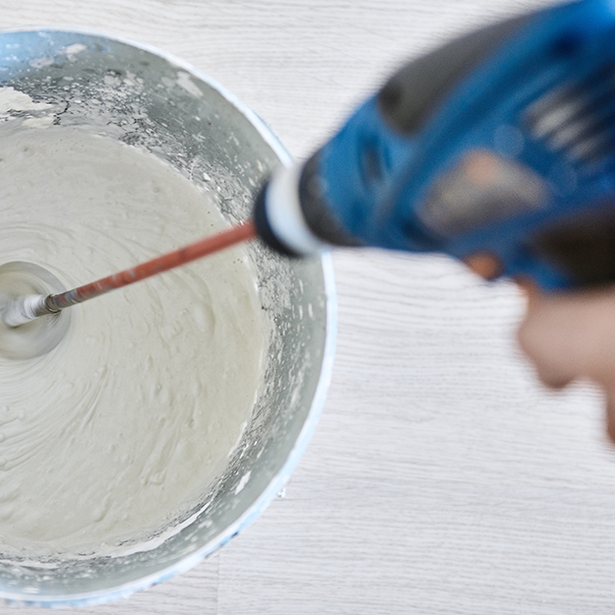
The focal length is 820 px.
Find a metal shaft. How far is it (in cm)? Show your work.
Pixel: (150, 269)
Endpoints: (36, 311), (254, 228)
Span in pixels = sqrt((254 - 36)^2 + (311 - 228)^2) = 233 px
Physical span ≈ 10.3 cm
Depth = focal length * physical span / span in pixels = 820 * 10.3 / 233 = 36.2 cm
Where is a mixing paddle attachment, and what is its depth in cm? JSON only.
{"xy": [44, 296], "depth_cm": 47.9}
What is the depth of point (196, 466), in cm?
49.3
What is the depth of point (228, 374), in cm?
50.8
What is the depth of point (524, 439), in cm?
53.6
